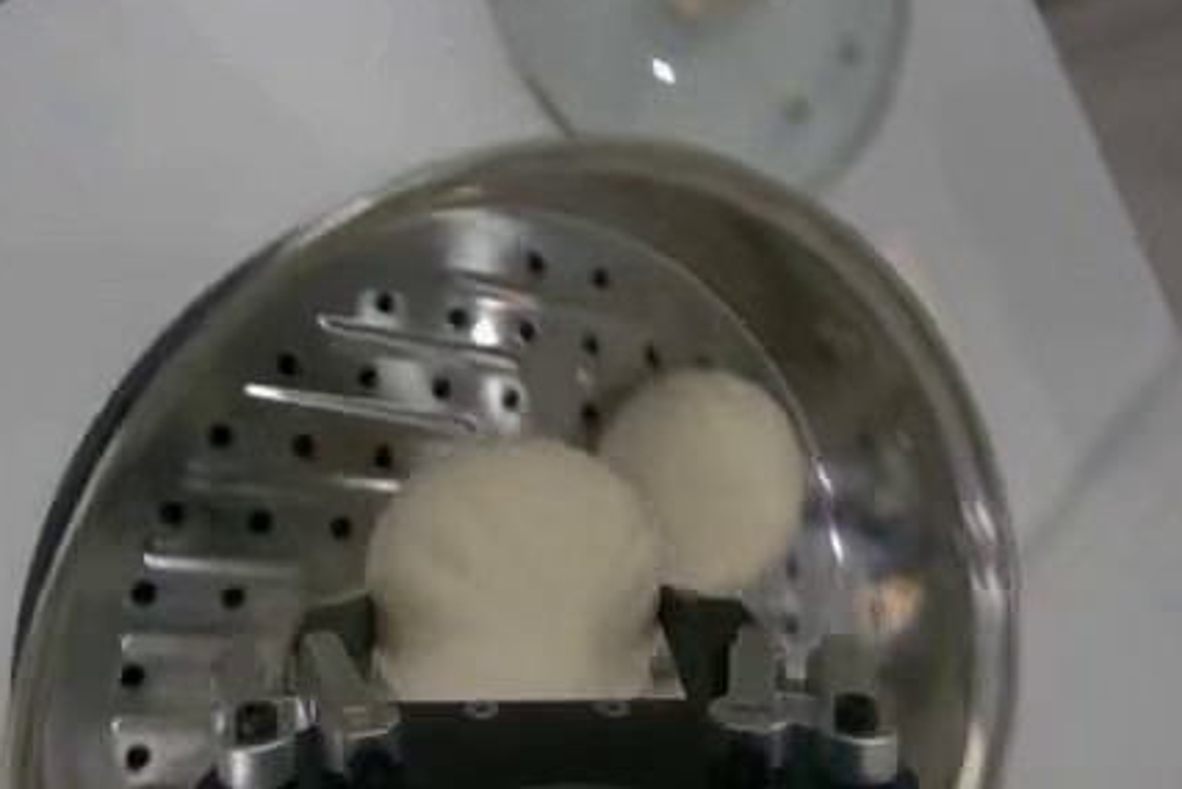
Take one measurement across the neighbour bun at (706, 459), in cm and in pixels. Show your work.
True size ~ 7.1 cm
Edge pixels: (660, 374), (766, 568)
Size in pixels = sqrt((766 - 660)**2 + (568 - 374)**2) = 221 px
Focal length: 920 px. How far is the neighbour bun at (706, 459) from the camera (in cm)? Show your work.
Depth = focal length * true size / size in pixels = 920 * 7.1 / 221 = 29.6 cm
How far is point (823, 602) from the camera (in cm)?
34.2
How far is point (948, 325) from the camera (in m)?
0.563
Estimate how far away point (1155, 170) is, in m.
0.935
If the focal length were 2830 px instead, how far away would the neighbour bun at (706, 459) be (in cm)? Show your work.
Depth = focal length * true size / size in pixels = 2830 * 7.1 / 221 = 90.9 cm
